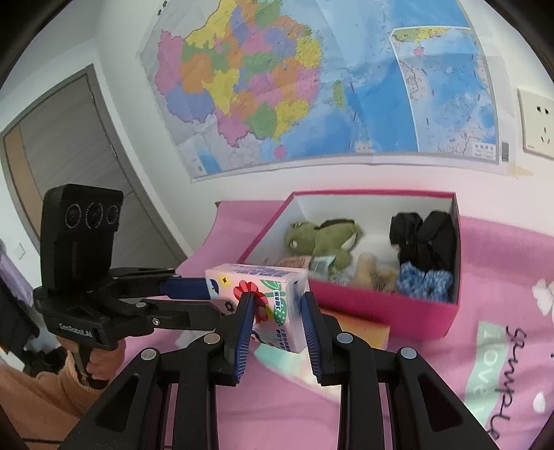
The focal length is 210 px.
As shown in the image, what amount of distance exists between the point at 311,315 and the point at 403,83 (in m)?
0.301

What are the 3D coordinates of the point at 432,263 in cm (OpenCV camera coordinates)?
(19.3, 2.8, 21.7)

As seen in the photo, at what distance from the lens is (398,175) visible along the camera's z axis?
28.9 cm

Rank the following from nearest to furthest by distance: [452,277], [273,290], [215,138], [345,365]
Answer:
1. [345,365]
2. [273,290]
3. [452,277]
4. [215,138]

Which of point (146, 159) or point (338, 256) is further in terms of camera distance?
point (146, 159)

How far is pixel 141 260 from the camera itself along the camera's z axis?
120.7 cm

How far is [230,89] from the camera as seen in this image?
36.8cm

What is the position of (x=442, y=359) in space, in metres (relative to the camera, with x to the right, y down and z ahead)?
(0.183, 0.132, 0.159)

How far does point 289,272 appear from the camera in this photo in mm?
116

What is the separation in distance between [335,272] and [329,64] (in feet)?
1.037

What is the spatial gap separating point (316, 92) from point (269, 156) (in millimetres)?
189

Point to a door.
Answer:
[66,138]

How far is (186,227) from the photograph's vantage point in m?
1.197

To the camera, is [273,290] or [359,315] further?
[359,315]

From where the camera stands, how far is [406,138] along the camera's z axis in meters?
0.241

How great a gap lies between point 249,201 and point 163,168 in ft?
2.009

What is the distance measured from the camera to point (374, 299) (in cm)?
18.0

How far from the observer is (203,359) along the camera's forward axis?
0.063 m
